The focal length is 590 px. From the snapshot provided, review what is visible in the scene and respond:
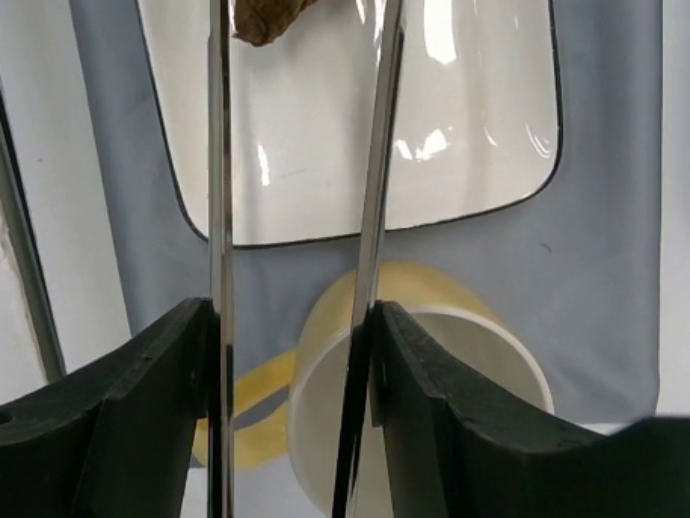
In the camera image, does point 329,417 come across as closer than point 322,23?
Yes

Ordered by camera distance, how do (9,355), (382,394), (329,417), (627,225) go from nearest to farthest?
(382,394) → (329,417) → (627,225) → (9,355)

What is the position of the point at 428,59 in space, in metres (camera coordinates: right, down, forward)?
(0.032, -0.078, 0.232)

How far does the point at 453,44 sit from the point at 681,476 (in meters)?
0.220

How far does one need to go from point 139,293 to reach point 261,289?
0.058m

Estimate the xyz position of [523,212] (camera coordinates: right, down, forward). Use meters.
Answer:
(0.077, -0.021, 0.261)

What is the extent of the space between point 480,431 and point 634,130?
22.0 centimetres

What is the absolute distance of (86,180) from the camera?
0.263 metres

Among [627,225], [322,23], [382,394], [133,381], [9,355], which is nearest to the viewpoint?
[133,381]

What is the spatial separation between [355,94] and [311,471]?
14.2 centimetres

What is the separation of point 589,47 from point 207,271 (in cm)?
18.7

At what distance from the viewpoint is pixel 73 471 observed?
0.227 ft

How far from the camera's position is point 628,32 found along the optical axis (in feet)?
0.785

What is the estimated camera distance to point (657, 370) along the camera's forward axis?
273mm

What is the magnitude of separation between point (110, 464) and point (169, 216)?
0.190 m

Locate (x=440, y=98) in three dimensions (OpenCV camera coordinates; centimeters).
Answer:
(3.7, -6.3, 23.3)

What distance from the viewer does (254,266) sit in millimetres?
264

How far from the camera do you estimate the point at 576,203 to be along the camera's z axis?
259 millimetres

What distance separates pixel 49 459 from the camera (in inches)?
2.47

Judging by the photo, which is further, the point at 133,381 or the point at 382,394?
the point at 382,394

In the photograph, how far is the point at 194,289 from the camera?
26.7 cm

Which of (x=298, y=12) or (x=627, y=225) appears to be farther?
(x=627, y=225)

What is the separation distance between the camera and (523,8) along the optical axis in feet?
0.729
